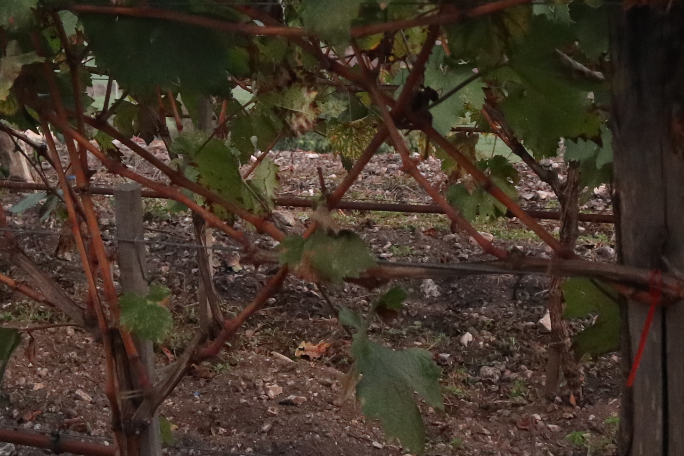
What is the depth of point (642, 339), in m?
1.701
